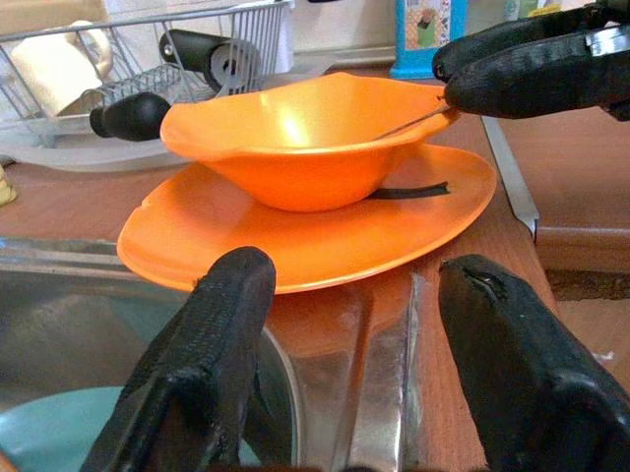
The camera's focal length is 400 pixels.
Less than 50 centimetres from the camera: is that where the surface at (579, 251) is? Yes.
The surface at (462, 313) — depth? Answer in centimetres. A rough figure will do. 9 centimetres.
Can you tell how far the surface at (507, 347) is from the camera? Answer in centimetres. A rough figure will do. 7 centimetres.
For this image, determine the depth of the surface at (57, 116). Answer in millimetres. 434 millimetres.
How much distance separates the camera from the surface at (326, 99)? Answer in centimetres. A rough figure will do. 32 centimetres.
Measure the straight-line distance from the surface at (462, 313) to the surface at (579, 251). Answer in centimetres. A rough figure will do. 20 centimetres.
